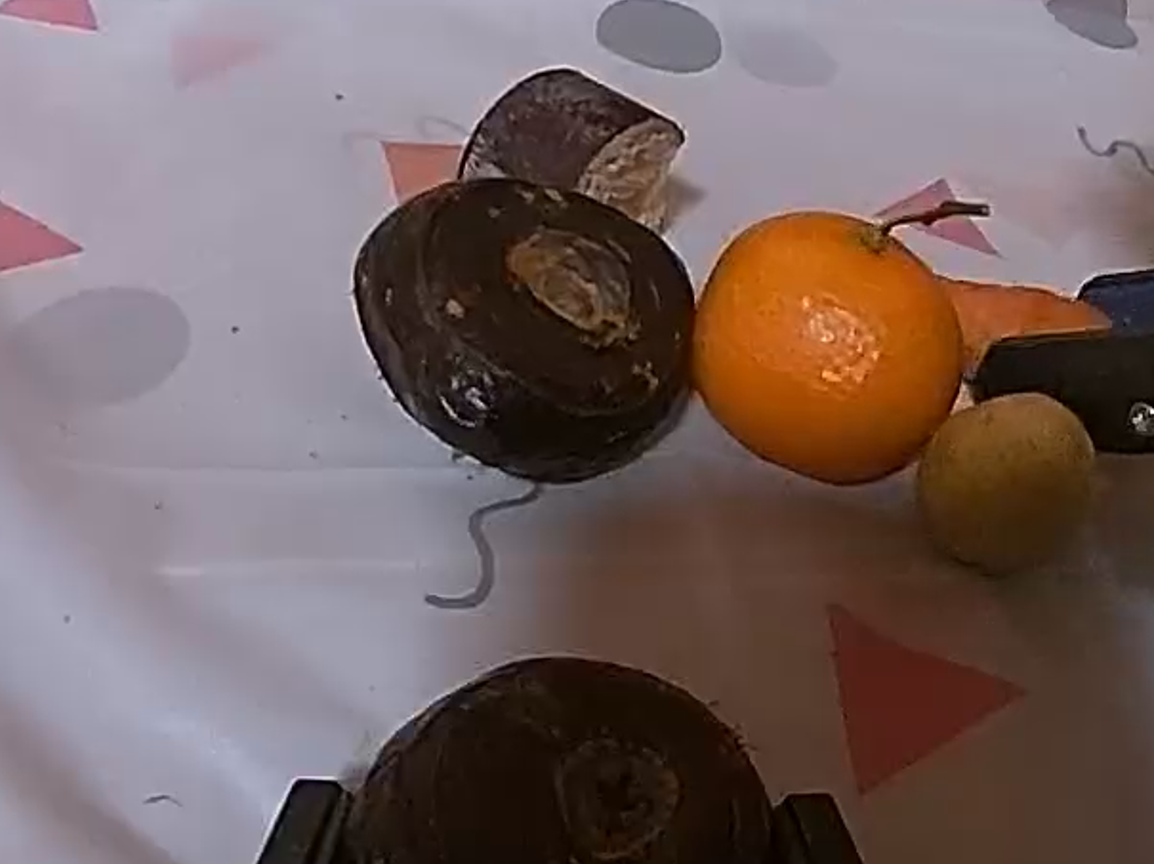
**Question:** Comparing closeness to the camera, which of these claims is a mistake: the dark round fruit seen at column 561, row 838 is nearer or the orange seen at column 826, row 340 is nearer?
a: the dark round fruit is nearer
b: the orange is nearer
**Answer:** b: the orange is nearer

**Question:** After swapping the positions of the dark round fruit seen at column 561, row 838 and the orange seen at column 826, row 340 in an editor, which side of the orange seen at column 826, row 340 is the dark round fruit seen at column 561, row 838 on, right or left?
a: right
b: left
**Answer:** a: right

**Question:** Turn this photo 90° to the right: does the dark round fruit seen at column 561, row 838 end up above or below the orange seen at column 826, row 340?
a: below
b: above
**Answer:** b: above

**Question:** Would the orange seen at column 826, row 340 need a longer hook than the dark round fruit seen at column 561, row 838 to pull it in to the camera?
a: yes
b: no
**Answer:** a: yes

